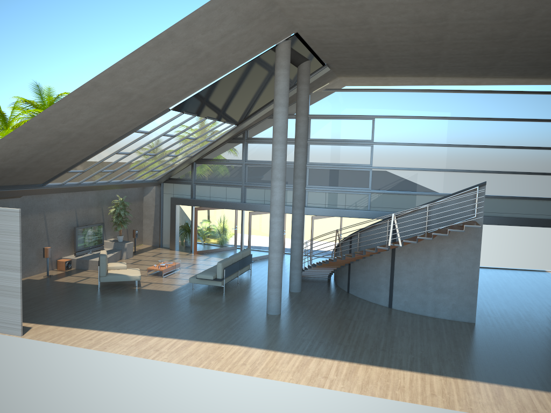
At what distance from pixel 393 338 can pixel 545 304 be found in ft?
20.5

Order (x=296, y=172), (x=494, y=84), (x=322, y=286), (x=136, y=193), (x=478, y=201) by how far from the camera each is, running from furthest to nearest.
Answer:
(x=136, y=193) > (x=494, y=84) > (x=322, y=286) > (x=296, y=172) > (x=478, y=201)

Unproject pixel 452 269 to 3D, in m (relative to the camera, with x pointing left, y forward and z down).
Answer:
(-4.56, 12.30, 1.62)

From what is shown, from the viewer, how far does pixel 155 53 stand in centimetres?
939

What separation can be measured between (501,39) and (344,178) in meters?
7.52

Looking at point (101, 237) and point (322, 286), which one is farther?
point (101, 237)

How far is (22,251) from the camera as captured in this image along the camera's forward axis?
49.2 feet

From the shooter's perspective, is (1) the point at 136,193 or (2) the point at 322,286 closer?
(2) the point at 322,286

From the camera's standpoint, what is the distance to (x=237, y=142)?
19.1 m

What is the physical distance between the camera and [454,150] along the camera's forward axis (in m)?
17.2

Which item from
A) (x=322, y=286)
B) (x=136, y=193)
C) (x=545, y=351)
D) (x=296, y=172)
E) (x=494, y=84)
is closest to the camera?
(x=545, y=351)

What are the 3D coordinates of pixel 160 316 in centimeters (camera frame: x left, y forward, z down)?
(287, 1190, 274)

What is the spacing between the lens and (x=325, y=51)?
13.6m

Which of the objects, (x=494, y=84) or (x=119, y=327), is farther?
(x=494, y=84)

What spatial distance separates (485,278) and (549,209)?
3.32 m

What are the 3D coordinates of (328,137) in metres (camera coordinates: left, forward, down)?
(-1.99, 17.92, -2.60)

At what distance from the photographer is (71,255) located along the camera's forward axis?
675 inches

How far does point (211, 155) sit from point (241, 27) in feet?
32.8

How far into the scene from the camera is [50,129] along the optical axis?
10613 mm

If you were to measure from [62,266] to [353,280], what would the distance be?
385 inches

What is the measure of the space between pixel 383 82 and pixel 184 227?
10484 millimetres

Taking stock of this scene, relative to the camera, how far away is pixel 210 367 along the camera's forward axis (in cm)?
907

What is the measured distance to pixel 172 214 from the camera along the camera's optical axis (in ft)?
66.9
